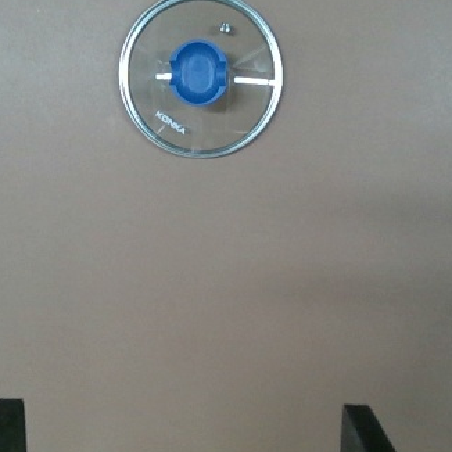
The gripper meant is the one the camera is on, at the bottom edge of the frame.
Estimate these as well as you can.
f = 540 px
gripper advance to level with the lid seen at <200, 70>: 37.1 centimetres
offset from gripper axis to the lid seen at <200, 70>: left 0.7 centimetres, up 18.7 centimetres
